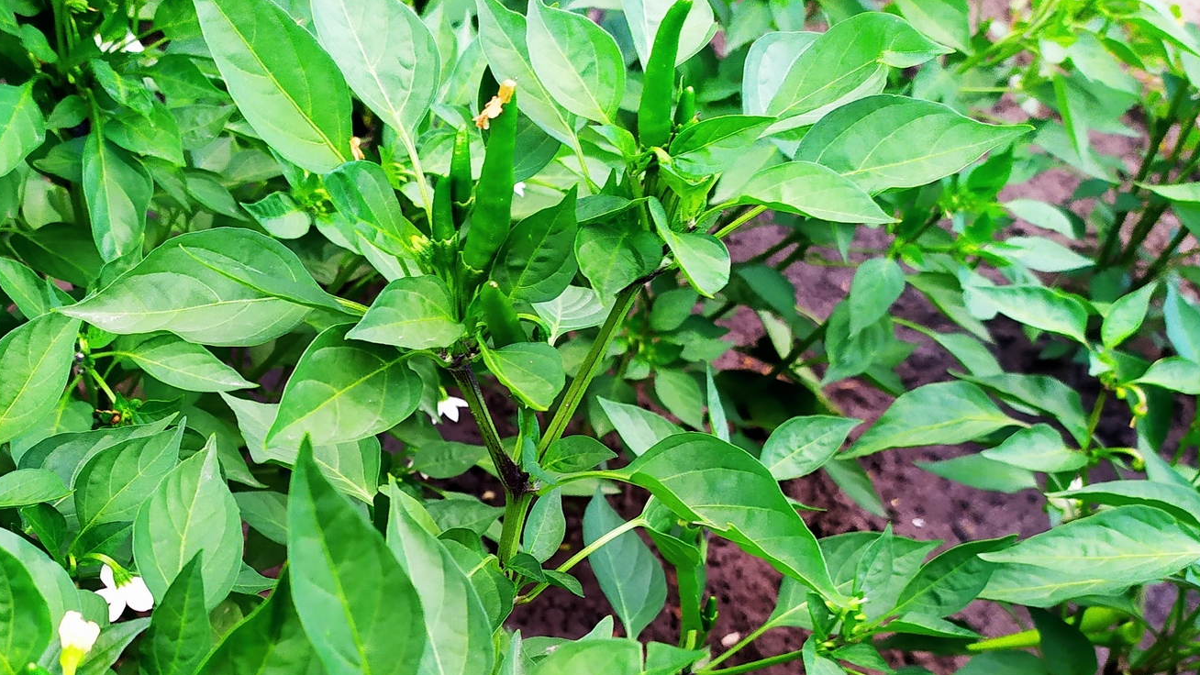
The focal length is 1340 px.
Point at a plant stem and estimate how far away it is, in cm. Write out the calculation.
Position in the image: (589, 366)
Endpoints: (544, 448), (636, 281)
Apparent span = √((636 - 544)² + (448 - 281)²) = 191 px
True span ≈ 6.6 cm
Distance = focal length · true span / apparent span = 1340 · 6.6 / 191 = 46.3 cm
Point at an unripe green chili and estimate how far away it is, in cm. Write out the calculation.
Position in the image: (494, 187)
Endpoints: (478, 270), (510, 83)
Apparent span = √((510 - 478)² + (270 - 83)²) = 190 px
True span ≈ 5.3 cm
Distance = focal length · true span / apparent span = 1340 · 5.3 / 190 = 37.4 cm
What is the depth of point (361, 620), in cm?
31.0
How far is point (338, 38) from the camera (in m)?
0.412
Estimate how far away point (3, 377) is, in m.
0.436
